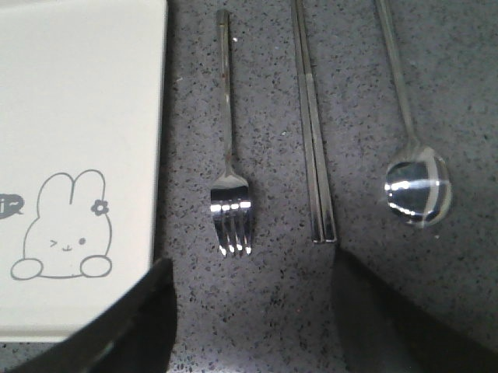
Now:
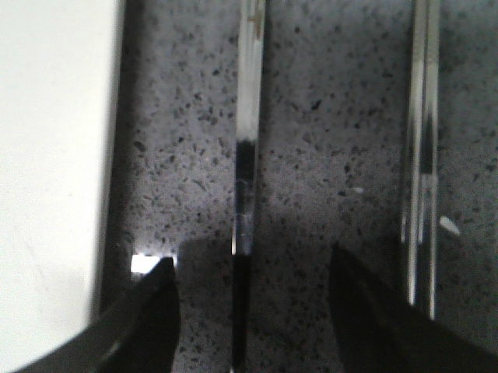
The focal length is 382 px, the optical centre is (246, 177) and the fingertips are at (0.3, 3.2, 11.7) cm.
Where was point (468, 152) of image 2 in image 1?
[326, 65]
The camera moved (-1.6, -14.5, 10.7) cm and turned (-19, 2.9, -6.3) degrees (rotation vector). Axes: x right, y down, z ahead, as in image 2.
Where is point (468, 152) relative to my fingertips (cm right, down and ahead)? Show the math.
In image 1: (326, 65)
Lens distortion: small
With the camera's turn undone = (326, 65) rotated by (19, -2.9, 6.3) degrees = (339, -80)
Shift in y = -80 - 152 = -232 px
Pixels from centre = -80 - 177 = -257 px
Depth = (focal length × move down - pixels from centre × move ahead) / shift = (382 × (-14.5) - (-257) × 10.7) / (-232) = (-5539 - (-2749.9)) / (-232) = -2789.1 / (-232) = 12.0 cm
Right of the camera = (x - centre x) × depth / focal length = (468 - 246) × 12.0 / 382 = 7.0 cm
Down from the camera = (y - centre y) × depth / focal length = (152 - 177) × 12.0 / 382 = -0.8 cm
Offset = (right, down, depth) - fingertips = (7.0, -0.8, 12.0) - (0.3, 3.2, 11.7) = (6.7, -4.0, 0.3) cm
If I closed now, would that point be between the fingertips? no
